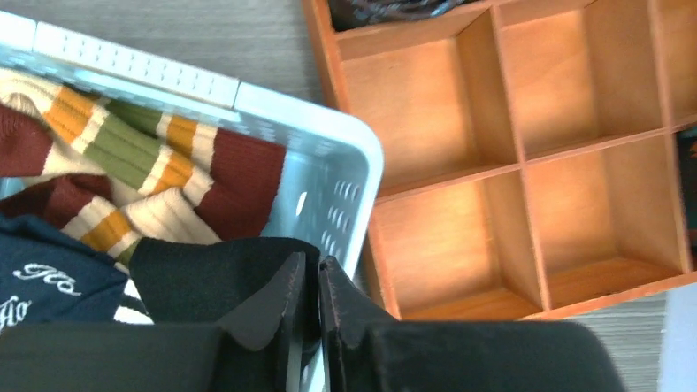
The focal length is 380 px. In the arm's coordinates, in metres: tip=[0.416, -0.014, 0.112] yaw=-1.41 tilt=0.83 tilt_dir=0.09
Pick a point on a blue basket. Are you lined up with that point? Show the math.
Blue basket: pixel (331, 179)
Spot straight below the gripper: (309, 263)
Gap right in the image ≈ 0.018 m
Gap up in the image ≈ 0.037 m
Image right, in the arm's axes = (cos(yaw), sin(yaw)) = (cos(-1.41), sin(-1.41)) = (0.160, -0.987)
Image up, in the arm's axes = (-sin(yaw), cos(yaw)) = (0.987, 0.160)
Move = gap right * image right + gap up * image up = 0.018 * (0.160, -0.987) + 0.037 * (0.987, 0.160) = (0.039, -0.012) m
Goal = tip + move = (0.416, -0.014) + (0.039, -0.012) = (0.455, -0.026) m
Length of the move = sqrt(0.039^2 + (-0.012)^2) = 0.041 m
Lined up (within 0.02 m)? 0.041 >= 0.02, so no
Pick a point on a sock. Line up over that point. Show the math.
Sock: pixel (141, 161)
Spot straight below the gripper: (309, 263)
Gap right in the image ≈ -0.089 m
Gap up in the image ≈ 0.045 m
Image right, in the arm's axes = (cos(yaw), sin(yaw)) = (cos(-1.41), sin(-1.41)) = (0.160, -0.987)
Image up, in the arm's axes = (-sin(yaw), cos(yaw)) = (0.987, 0.160)
Move = gap right * image right + gap up * image up = -0.089 * (0.160, -0.987) + 0.045 * (0.987, 0.160) = (0.030, 0.095) m
Goal = tip + move = (0.416, -0.014) + (0.030, 0.095) = (0.446, 0.081) m
Length of the move = sqrt(0.030^2 + 0.095^2) = 0.100 m
Lined up to begin with (within 0.02 m)? 0.100 >= 0.02, so no
